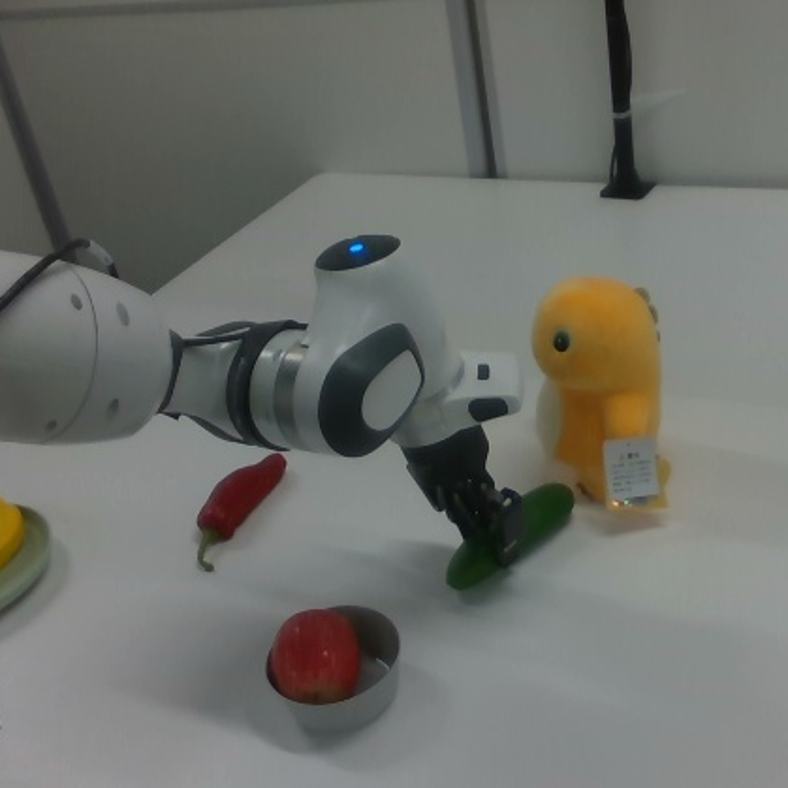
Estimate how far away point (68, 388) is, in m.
0.639
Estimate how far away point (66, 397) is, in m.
0.642
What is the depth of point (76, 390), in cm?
64.4
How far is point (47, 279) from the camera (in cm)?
63.8
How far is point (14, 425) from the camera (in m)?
0.636
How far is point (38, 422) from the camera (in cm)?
64.3
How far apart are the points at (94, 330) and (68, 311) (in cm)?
1.8
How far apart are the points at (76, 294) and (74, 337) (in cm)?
2.8
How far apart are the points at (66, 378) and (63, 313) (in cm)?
3.7
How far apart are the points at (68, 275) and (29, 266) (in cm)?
2.4
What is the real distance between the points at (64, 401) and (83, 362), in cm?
2.5
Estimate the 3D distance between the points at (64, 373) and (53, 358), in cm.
1.1
